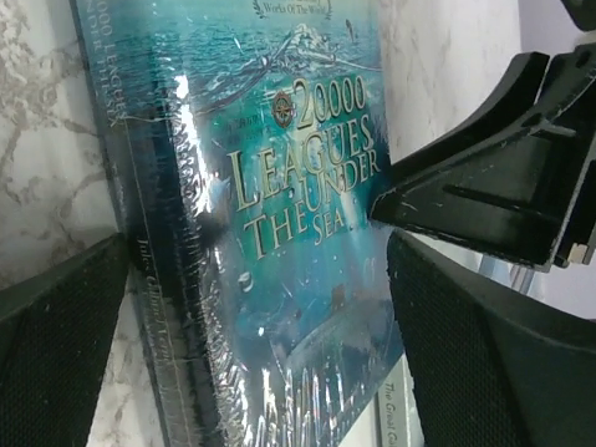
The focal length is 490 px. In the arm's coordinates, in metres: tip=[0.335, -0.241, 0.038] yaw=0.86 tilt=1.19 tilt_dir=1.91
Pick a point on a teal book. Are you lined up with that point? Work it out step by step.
Teal book: pixel (228, 19)
Where the gripper would land if lowered vertically: (235, 240)
Error right in the image ~ -0.007 m
Error up in the image ~ 0.068 m
Image right, in the arm's axes = (cos(yaw), sin(yaw)) = (cos(0.86), sin(0.86)) = (0.652, 0.758)
Image up, in the arm's axes = (-sin(yaw), cos(yaw)) = (-0.758, 0.652)
Move = error right * image right + error up * image up = -0.007 * (0.652, 0.758) + 0.068 * (-0.758, 0.652) = (-0.056, 0.039) m
New position = tip + move = (0.335, -0.241) + (-0.056, 0.039) = (0.279, -0.202) m
Length of the move = sqrt((-0.056)**2 + 0.039**2) = 0.068 m
Lined up (within 0.02 m)? 0.068 >= 0.02, so no
